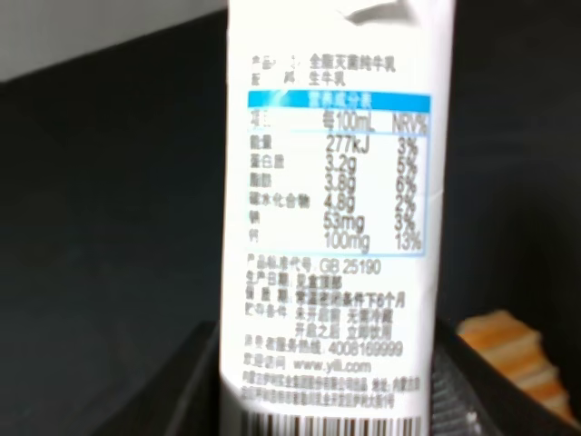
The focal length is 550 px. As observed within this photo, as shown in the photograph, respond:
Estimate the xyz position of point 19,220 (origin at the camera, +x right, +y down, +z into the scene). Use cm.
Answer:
(-19.6, -0.1, 39.4)

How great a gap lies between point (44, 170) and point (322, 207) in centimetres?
36.5

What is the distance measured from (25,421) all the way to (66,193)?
0.512ft

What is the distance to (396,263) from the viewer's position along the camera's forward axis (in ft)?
0.286

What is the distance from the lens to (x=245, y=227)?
0.292ft

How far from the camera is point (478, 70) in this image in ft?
1.268

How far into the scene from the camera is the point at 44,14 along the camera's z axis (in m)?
0.401

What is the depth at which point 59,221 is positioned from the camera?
0.392 meters

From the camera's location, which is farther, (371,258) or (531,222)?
(531,222)

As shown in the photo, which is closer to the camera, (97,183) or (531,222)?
(531,222)

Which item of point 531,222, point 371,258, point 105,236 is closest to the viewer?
point 371,258

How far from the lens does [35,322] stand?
380mm

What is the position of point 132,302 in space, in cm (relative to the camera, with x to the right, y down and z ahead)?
(-11.2, 5.5, 37.7)

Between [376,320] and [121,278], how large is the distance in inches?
12.73

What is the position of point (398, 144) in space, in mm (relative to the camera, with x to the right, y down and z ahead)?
(16, -12, 86)

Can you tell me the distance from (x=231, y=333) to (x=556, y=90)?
36.1 centimetres

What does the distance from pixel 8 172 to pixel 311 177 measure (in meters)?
0.379

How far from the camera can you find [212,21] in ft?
1.347

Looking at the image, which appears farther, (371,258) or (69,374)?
(69,374)

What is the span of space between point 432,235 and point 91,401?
34.0 centimetres

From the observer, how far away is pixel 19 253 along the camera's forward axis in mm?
390

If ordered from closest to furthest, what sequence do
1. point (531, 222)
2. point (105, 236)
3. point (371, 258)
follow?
point (371, 258) → point (531, 222) → point (105, 236)

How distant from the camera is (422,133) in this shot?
0.087m
